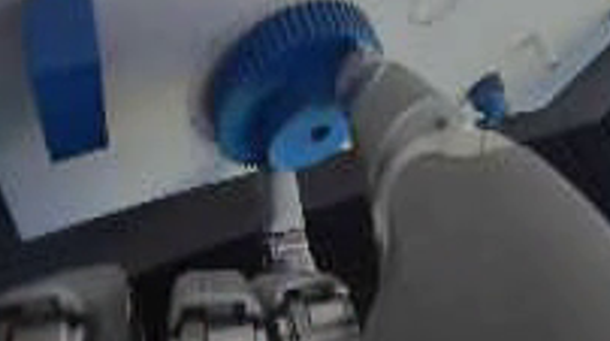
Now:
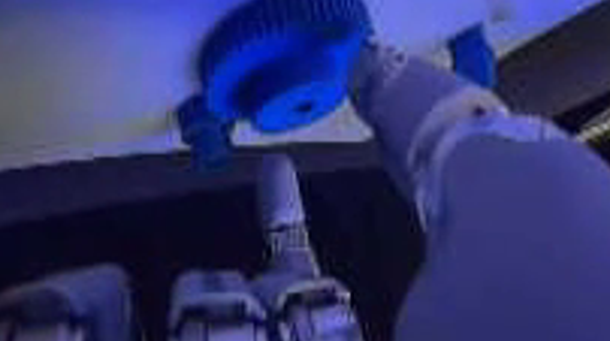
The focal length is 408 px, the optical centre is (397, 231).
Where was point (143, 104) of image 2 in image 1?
[462, 84]
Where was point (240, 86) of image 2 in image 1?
moved
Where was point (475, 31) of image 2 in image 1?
out of view
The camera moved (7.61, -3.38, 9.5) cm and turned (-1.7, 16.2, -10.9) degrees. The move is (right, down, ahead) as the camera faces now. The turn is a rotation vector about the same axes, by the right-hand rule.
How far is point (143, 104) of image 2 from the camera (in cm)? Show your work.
In image 1: (462, 84)
Lens distortion: too large to triangulate
Depth ≈ 12.5 cm
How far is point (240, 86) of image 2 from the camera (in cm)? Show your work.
In image 1: it moved, so can't triangulate
Depth ≈ 12.3 cm
